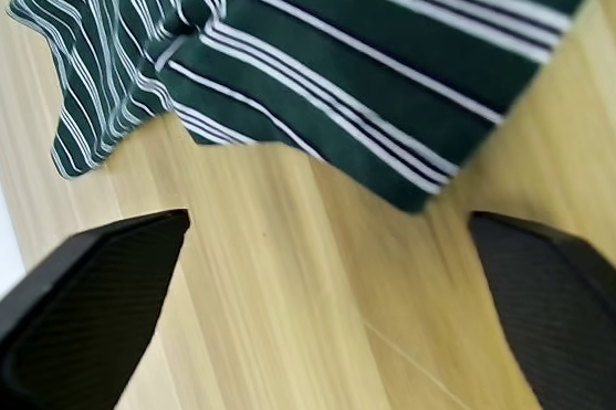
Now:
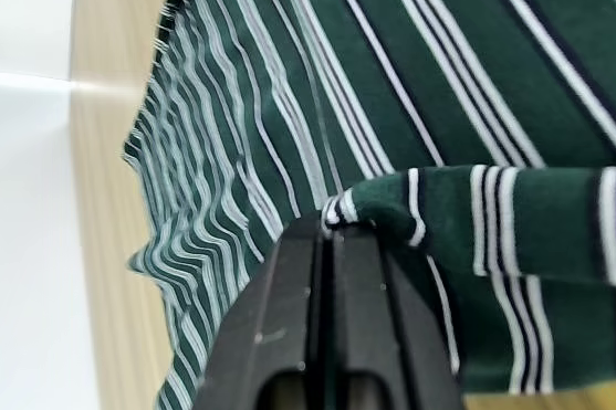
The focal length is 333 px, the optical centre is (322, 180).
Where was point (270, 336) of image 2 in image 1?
moved
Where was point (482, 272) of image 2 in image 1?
moved
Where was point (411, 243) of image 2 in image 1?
moved
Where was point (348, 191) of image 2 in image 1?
moved
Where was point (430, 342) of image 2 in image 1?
on the gripper
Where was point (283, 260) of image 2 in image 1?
on the gripper
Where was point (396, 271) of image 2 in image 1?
on the gripper
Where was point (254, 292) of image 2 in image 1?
on the gripper
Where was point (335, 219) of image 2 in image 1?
moved
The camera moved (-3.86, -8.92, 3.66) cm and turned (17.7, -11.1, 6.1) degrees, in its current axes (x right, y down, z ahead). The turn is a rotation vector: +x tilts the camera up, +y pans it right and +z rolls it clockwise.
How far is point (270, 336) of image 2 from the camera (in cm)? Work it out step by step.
In image 1: it moved, so can't triangulate
Depth ≈ 5.6 cm
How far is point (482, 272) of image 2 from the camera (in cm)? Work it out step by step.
In image 1: it moved, so can't triangulate
Depth ≈ 7.6 cm
